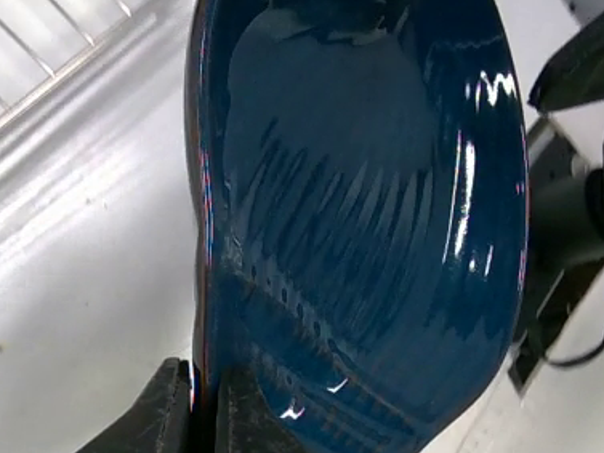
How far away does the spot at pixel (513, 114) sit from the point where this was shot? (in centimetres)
22.2cm
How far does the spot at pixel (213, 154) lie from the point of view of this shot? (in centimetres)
13.4cm
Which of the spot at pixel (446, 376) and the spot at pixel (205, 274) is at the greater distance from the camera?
the spot at pixel (446, 376)
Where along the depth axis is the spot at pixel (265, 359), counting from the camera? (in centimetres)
14.7cm
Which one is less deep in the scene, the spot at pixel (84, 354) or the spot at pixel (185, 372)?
the spot at pixel (185, 372)
